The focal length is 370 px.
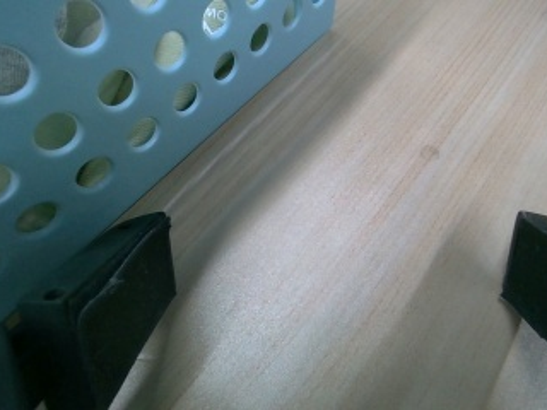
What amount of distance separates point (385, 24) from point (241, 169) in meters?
0.087

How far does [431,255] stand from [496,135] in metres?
0.051

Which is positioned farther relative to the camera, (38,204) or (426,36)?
(426,36)

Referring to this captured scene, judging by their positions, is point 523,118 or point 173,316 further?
point 523,118

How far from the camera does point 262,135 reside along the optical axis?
0.123m

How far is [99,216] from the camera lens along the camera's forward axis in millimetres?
101

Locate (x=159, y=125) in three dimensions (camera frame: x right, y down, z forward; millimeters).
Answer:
(-29, -21, 99)

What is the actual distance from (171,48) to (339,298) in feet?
0.245

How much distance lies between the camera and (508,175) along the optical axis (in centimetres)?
11.1

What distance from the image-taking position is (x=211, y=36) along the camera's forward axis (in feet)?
0.311

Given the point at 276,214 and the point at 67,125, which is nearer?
the point at 67,125

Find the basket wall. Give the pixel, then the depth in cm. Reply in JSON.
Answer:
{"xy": [69, 128], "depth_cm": 8.2}

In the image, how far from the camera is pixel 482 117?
0.401 ft

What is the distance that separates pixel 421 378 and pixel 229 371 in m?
0.046

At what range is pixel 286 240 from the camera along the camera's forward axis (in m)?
0.105

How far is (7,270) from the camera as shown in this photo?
0.088 metres

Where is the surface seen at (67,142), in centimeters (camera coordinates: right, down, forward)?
(-4.4, -1.3, 8.3)

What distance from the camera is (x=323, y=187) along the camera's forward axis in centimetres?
11.3
